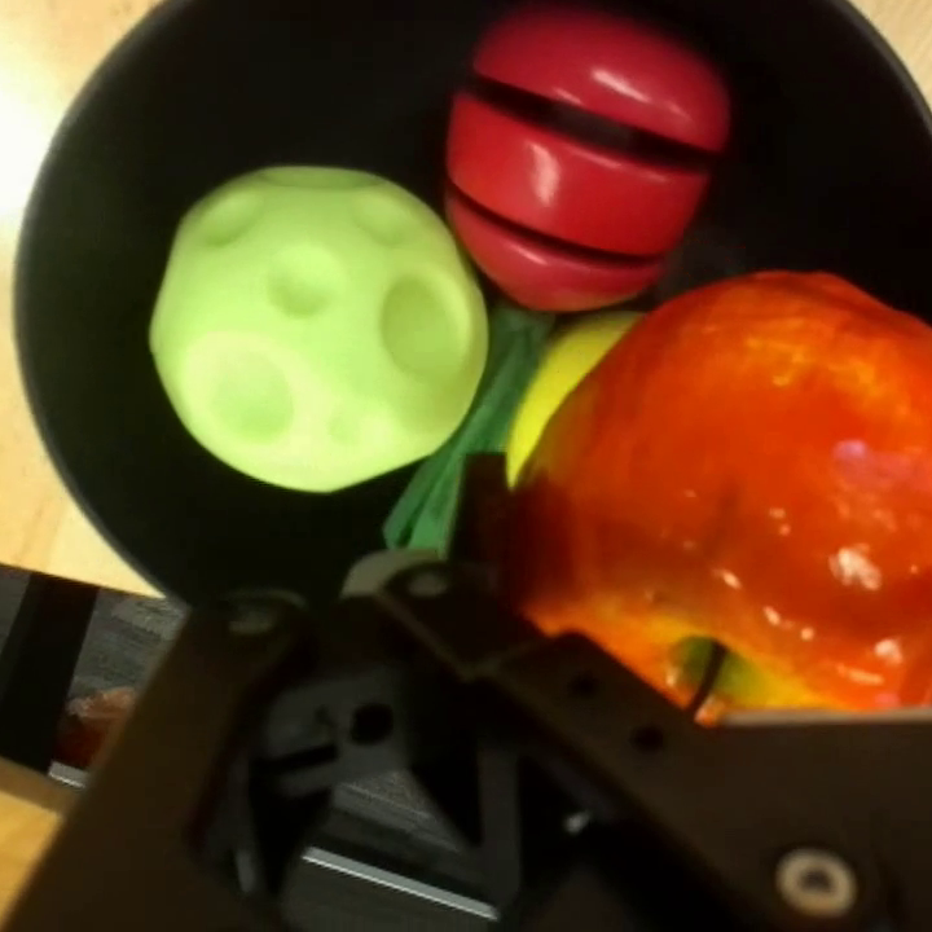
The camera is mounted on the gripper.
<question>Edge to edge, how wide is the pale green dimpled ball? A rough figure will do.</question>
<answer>I'd estimate 0.07 m.</answer>
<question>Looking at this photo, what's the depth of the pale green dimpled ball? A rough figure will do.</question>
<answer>Roughly 0.19 m.</answer>
